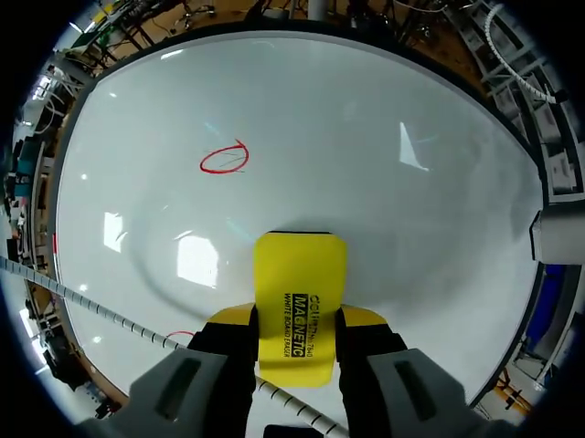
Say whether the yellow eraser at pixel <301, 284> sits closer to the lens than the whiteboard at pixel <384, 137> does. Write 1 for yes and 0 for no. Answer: 1
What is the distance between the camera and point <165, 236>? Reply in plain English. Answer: It's about 12.6 cm away.
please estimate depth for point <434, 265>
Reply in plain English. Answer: It's about 12.3 cm away.
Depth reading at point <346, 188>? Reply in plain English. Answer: It's about 12.3 cm away.
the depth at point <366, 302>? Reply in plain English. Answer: The camera is 12.4 cm from point <366, 302>.
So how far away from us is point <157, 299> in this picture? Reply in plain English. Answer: That's 12.7 cm.
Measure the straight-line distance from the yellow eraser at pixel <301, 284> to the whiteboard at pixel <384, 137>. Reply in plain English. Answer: Somewhere around 11.7 cm.
